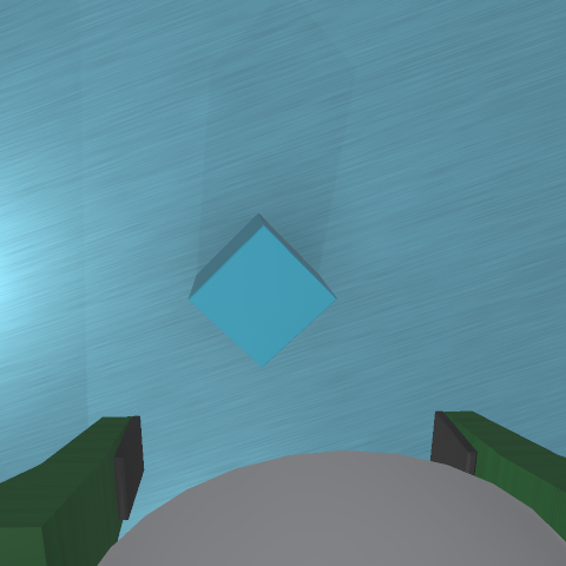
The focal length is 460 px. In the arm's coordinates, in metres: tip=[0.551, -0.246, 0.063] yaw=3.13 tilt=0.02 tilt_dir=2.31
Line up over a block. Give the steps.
Block: at (260, 291)
Where the gripper would land: (263, 316)
Gap right in the image: about -0.001 m
Gap up in the image: about 0.010 m
Image right, in the arm's axes = (cos(yaw), sin(yaw)) = (cos(3.13), sin(3.13)) = (-1.000, 0.012)
Image up, in the arm's axes = (-sin(yaw), cos(yaw)) = (-0.012, -1.000)
Move = gap right * image right + gap up * image up = -0.001 * (-1.000, 0.012) + 0.010 * (-0.012, -1.000) = (0.001, -0.010) m
Target = tip + move = (0.551, -0.246) + (0.001, -0.010) = (0.552, -0.256) m
Length of the move = sqrt(0.001^2 + (-0.010)^2) = 0.010 m
Already lined up (within 0.02 m)? 0.010 < 0.02, so yes
